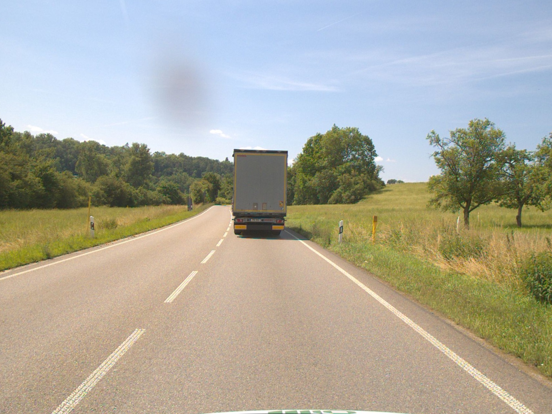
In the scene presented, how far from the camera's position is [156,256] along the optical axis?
16105mm

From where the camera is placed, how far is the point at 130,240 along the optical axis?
2235 centimetres

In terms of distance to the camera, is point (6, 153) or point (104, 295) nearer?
point (104, 295)

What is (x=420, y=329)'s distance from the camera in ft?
22.8

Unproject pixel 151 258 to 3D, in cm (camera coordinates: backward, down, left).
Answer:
(-1546, 137, 343)

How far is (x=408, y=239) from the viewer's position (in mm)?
17555

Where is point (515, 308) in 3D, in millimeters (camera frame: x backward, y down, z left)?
(-7401, 1285, -3201)

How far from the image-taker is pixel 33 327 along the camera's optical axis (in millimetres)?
6837

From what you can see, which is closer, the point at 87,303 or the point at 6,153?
the point at 87,303

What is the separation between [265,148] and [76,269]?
13983mm

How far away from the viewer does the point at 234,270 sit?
1325cm

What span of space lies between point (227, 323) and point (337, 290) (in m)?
3.35

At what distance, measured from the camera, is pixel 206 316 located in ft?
25.5

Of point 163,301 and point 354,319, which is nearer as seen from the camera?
point 354,319

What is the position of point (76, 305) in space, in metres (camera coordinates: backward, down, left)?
(-8.24, 1.38, 2.93)

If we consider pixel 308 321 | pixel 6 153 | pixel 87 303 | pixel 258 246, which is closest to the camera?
pixel 308 321

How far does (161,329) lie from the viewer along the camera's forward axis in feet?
22.7

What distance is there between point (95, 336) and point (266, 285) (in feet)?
15.8

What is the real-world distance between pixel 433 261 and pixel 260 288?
4837 mm

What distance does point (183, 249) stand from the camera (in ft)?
61.7

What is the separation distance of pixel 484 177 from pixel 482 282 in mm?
21457

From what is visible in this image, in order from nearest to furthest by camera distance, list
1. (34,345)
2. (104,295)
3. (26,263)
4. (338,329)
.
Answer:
(34,345), (338,329), (104,295), (26,263)

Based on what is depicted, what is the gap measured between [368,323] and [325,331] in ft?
2.53
